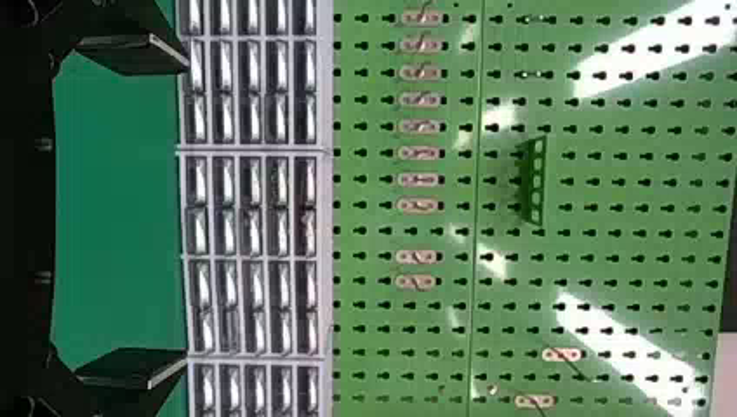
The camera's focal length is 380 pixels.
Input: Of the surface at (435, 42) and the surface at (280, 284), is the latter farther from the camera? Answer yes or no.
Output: No
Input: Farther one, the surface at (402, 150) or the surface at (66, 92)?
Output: Comparing the surface at (402, 150) with the surface at (66, 92), the object at greater depth is the surface at (402, 150).
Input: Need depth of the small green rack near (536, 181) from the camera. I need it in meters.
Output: Relative to the camera, the small green rack near (536, 181) sits at a depth of 0.690 m.
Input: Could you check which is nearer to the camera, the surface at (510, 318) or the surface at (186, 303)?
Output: Of the two, the surface at (510, 318) and the surface at (186, 303), the one nearest the camera is the surface at (186, 303).
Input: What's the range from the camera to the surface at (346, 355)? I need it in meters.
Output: The camera depth at the surface at (346, 355) is 0.753 m.
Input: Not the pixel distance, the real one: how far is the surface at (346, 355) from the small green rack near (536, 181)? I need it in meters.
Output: In the real scene, the surface at (346, 355) and the small green rack near (536, 181) are separated by 0.497 m, point to point.
